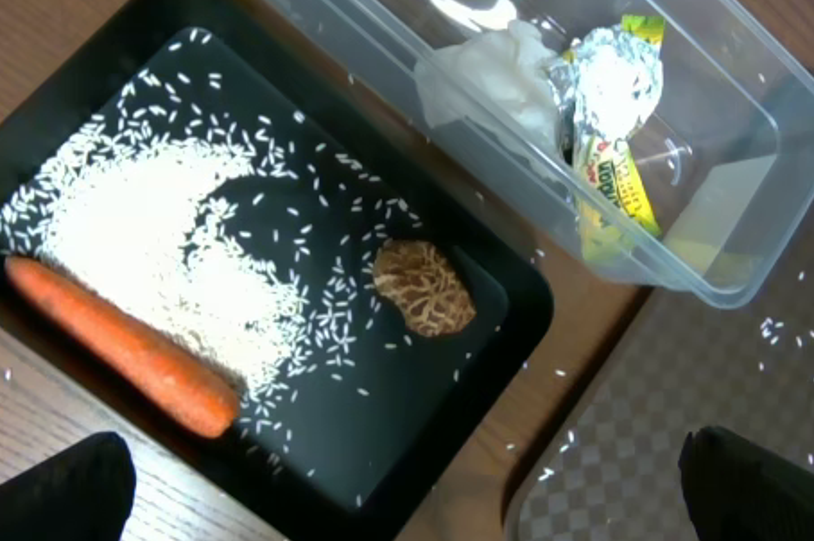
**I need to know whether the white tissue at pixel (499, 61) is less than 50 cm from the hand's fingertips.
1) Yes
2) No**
1)

